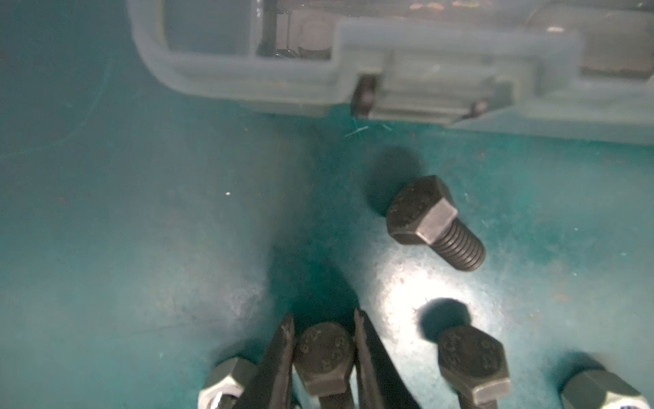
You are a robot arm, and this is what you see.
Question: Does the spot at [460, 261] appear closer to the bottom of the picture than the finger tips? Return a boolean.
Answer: false

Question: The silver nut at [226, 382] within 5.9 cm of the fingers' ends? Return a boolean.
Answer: true

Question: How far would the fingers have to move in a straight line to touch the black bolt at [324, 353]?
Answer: 0.9 cm

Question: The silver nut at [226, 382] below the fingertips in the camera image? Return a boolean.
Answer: true

